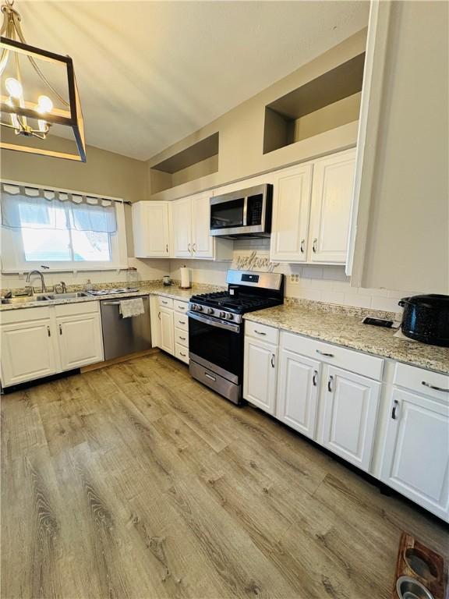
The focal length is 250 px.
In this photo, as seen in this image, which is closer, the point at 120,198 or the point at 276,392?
the point at 276,392

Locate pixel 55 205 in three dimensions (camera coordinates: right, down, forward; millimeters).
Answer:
(-2126, -1183, 3160)

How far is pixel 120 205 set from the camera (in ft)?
12.2

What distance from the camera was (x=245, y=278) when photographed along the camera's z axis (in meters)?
2.83

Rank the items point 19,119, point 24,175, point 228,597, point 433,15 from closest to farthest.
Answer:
point 433,15 < point 228,597 < point 19,119 < point 24,175

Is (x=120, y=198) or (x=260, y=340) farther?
(x=120, y=198)

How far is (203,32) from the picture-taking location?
5.46ft

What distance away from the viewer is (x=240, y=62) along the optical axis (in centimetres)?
191

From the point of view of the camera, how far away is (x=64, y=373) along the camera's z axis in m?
2.98

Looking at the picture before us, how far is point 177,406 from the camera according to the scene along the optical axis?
7.95ft

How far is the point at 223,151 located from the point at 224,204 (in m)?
0.56

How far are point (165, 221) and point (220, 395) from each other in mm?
2450

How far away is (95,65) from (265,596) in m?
3.47

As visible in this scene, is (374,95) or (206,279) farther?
(206,279)

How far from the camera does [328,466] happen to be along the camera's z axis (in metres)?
1.79

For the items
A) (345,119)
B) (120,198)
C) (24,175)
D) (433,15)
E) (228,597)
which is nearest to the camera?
(433,15)

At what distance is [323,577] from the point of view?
1.20 metres

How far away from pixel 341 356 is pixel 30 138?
4.01m

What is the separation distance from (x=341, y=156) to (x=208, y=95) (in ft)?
4.59

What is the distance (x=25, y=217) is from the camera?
9.77ft

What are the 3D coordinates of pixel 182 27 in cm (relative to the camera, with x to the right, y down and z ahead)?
(-28, -177, 163)

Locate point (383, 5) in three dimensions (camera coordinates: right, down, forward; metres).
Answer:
(0.22, -0.40, 0.35)

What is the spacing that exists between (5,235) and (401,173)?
3766 millimetres
